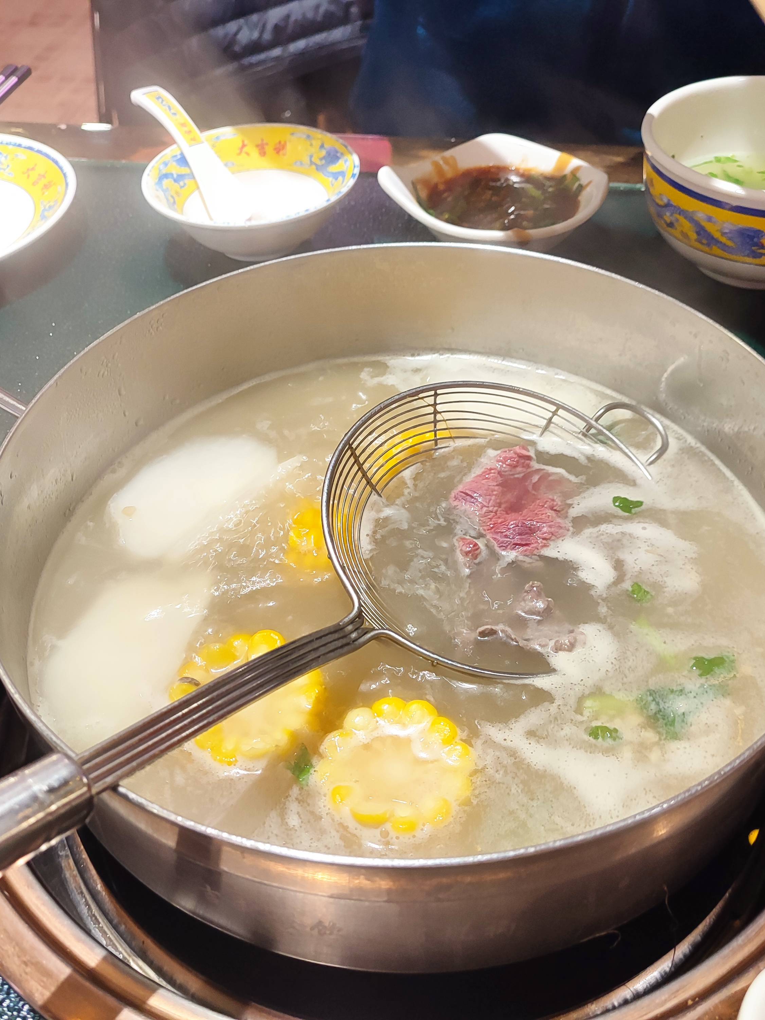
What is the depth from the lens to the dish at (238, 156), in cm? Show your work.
Edges: (141, 181), (356, 181)
Actual span across the view ≈ 11.5 cm
Apparent span = 356 − 141 = 215 px
Focal length ≈ 980 px
Distance from the camera = focal length × actual span ÷ apparent span = 980 × 11.5 ÷ 215 = 52.4 cm
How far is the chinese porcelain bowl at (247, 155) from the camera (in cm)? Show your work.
Edges: (141, 178), (357, 178)
Actual span across the view ≈ 11.5 cm
Apparent span = 357 − 141 = 216 px
Distance from the camera = focal length × actual span ÷ apparent span = 980 × 11.5 ÷ 216 = 52.2 cm
